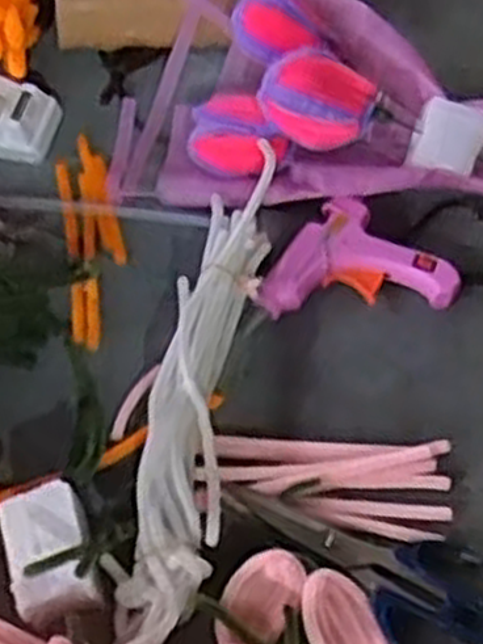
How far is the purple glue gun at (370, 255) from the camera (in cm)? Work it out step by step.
Opposite edges: (258, 289), (461, 278)
True size ≈ 13.5 cm
Apparent size = √((461 − 258)² + (289 − 278)²) = 203 px
Focal length ≈ 1020 px
Depth = focal length × true size ÷ apparent size = 1020 × 13.5 ÷ 203 = 67.8 cm
